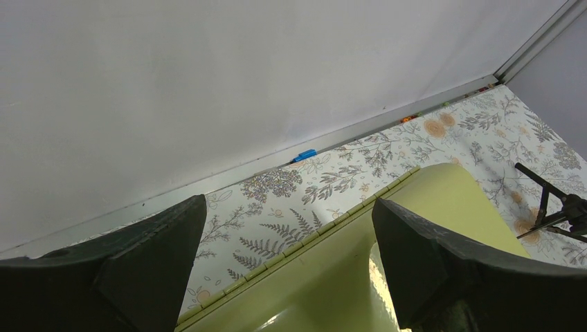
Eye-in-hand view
**Question:** Give the depth of the spot at pixel <542, 51> relative to the camera.
**Answer:** Approximately 583 millimetres.

**Question:** Give the depth of the spot at pixel <304, 45> relative to the camera.
**Answer:** Approximately 272 millimetres.

**Question:** Give the depth of the spot at pixel <99, 259> relative to the camera.
**Answer:** Approximately 70 millimetres.

**Question:** Give the depth of the spot at pixel <233, 102> relative to the camera.
**Answer:** Approximately 289 millimetres.

**Question:** Give the depth of the spot at pixel <193, 181> relative to the camera.
**Answer:** Approximately 376 millimetres.

**Question:** Give the depth of the spot at pixel <63, 151> relative to the camera.
**Answer:** Approximately 235 millimetres.

**Question:** camera to the spot at pixel <321, 259> distance pls
**Answer:** Approximately 143 millimetres.

**Question:** Judging from the image, how far is the spot at pixel <321, 259> from the spot at pixel <304, 45>?
**Answer:** Approximately 203 millimetres.

